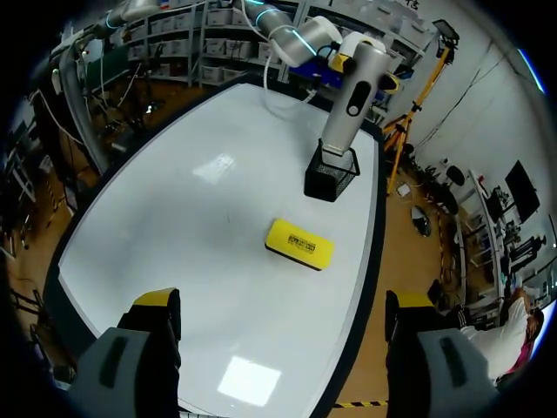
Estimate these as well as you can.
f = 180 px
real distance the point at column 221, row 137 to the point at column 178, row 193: 0.186 meters.
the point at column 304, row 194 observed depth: 0.374 meters.
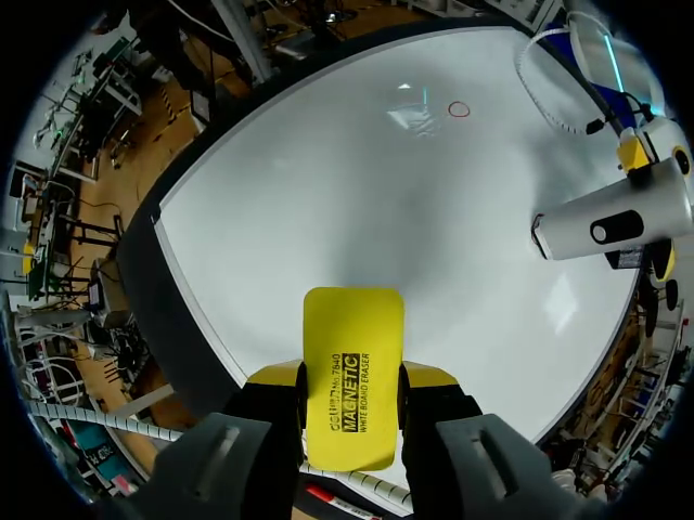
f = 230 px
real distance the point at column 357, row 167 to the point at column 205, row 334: 0.237 meters.
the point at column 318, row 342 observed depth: 0.099 meters.
